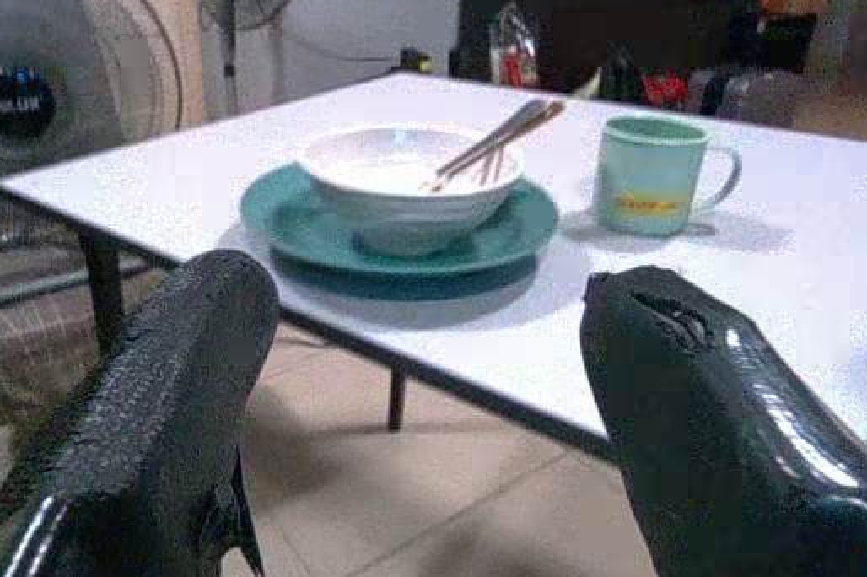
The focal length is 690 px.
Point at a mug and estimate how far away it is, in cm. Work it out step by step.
Position in the image: (651, 154)
Opposite edges: (660, 235), (675, 123)
Span in pixels = sqrt((675 - 660)**2 + (235 - 123)**2) = 113 px
Real span ~ 8.8 cm
Depth = focal length * real span / span in pixels = 690 * 8.8 / 113 = 53.7 cm
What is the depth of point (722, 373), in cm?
6.8
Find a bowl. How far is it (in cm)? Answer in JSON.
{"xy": [370, 171], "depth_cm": 50.2}
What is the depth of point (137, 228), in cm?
50.7
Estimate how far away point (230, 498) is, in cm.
7.9
